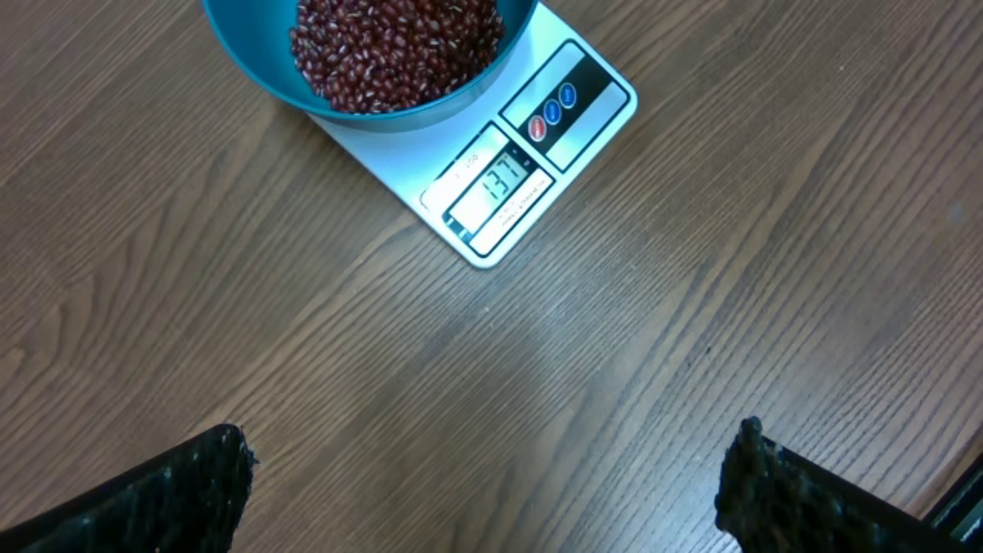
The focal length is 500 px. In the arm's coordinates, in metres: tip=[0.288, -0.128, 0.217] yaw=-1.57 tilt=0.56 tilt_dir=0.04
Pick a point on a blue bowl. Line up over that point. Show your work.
Blue bowl: pixel (251, 23)
Where the gripper would land: (501, 367)
Gap right in the picture: about -0.133 m
Gap up in the picture: about 0.183 m
Picture right, in the arm's axes = (cos(yaw), sin(yaw)) = (cos(-1.57), sin(-1.57)) = (0.001, -1.000)
Picture up, in the arm's axes = (-sin(yaw), cos(yaw)) = (1.000, 0.001)
Move = gap right * picture right + gap up * picture up = -0.133 * (0.001, -1.000) + 0.183 * (1.000, 0.001) = (0.183, 0.133) m
Target = tip + move = (0.288, -0.128) + (0.183, 0.133) = (0.471, 0.005) m
Length of the move = sqrt(0.183^2 + 0.133^2) = 0.226 m
Already lined up (within 0.02 m)? 0.226 >= 0.02, so no
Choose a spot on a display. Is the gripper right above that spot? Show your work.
Display: pixel (507, 174)
Where the gripper would land: (501, 367)
Gap right in the picture: about 0.003 m
Gap up in the picture: about 0.121 m
Picture right, in the arm's axes = (cos(yaw), sin(yaw)) = (cos(-1.57), sin(-1.57)) = (0.001, -1.000)
Picture up, in the arm's axes = (-sin(yaw), cos(yaw)) = (1.000, 0.001)
Move = gap right * picture right + gap up * picture up = 0.003 * (0.001, -1.000) + 0.121 * (1.000, 0.001) = (0.121, -0.003) m
Target = tip + move = (0.288, -0.128) + (0.121, -0.003) = (0.409, -0.131) m
Length of the move = sqrt(0.121^2 + (-0.003)^2) = 0.121 m
Lined up (within 0.02 m)? 0.121 >= 0.02, so no
